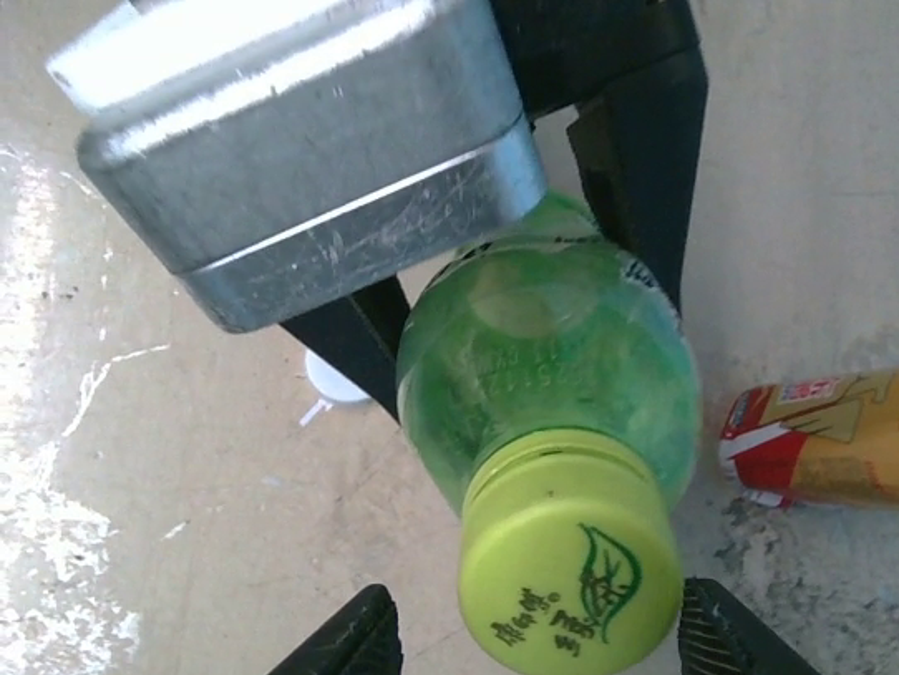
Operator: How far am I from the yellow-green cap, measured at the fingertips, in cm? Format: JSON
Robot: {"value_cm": 2.0}
